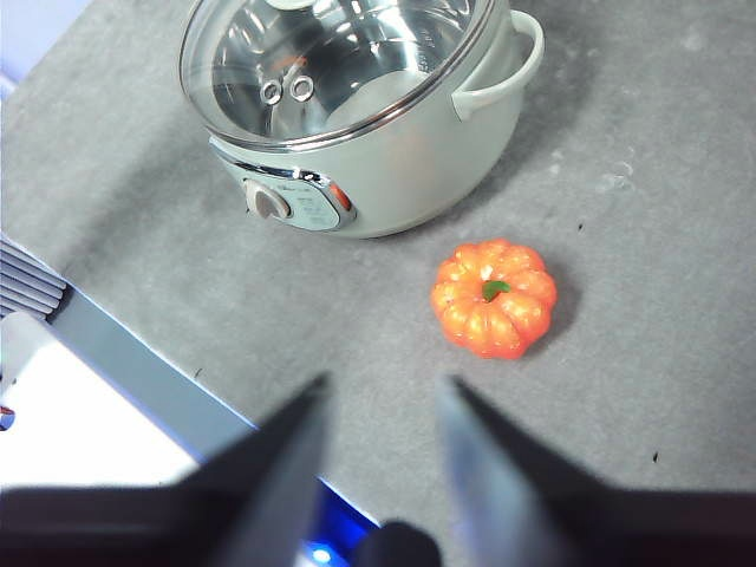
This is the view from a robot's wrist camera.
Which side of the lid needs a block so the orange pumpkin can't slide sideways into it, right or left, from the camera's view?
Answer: Right.
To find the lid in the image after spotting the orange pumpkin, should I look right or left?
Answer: Left.
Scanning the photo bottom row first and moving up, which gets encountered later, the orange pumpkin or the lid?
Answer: The lid.
